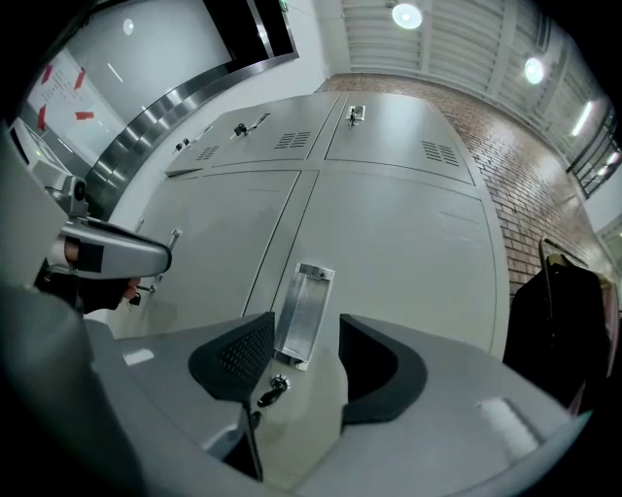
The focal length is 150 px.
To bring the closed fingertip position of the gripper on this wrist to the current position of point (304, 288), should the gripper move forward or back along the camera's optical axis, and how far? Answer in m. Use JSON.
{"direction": "forward", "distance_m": 0.047}

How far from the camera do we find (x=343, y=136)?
0.25 m

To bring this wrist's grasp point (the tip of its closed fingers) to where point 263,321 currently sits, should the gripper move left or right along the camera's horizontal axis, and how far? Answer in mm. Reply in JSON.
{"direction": "left", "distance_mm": 22}

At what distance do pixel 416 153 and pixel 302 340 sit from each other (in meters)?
0.33

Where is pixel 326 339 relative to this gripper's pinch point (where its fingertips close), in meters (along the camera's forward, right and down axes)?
(0.022, 0.022, 0.040)

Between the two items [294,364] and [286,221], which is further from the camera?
[286,221]

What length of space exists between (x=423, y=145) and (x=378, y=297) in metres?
0.29

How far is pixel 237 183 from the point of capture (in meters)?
0.25

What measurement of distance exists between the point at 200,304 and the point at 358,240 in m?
0.23

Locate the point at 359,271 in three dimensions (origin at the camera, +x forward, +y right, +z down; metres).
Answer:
(0.149, 0.051, 0.029)

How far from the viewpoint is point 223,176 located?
0.28 metres

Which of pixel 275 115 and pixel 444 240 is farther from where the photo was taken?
pixel 275 115

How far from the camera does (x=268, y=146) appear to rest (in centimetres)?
28.8

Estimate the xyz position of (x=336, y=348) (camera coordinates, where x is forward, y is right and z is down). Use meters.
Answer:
(0.123, 0.025, 0.101)

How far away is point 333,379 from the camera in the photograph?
0.11 m

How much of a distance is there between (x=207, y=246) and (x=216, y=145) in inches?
14.91

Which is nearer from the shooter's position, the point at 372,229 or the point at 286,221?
the point at 372,229

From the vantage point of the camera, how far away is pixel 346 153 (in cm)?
22.8

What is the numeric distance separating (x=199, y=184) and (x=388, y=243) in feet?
1.32

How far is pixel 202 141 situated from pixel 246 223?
521 millimetres

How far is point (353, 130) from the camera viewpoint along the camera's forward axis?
0.839 feet

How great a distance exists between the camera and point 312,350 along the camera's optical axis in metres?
0.13

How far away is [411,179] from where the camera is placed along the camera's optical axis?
0.18 m

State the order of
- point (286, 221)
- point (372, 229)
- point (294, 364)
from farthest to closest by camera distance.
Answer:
point (286, 221), point (372, 229), point (294, 364)

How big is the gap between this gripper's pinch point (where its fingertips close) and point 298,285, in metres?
0.05

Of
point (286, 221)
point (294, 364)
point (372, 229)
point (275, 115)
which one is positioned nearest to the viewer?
point (294, 364)

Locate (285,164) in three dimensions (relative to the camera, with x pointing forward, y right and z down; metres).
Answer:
(0.245, -0.047, -0.144)
